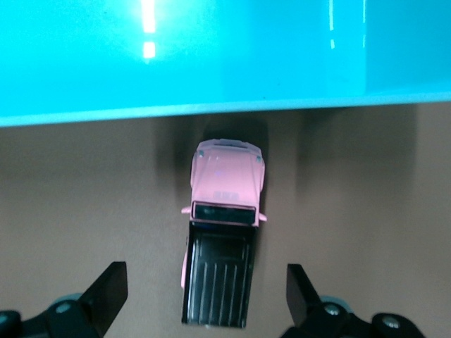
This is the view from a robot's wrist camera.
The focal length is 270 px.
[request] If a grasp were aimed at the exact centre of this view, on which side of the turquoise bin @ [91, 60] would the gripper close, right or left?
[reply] right
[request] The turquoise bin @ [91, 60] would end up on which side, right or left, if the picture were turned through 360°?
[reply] left
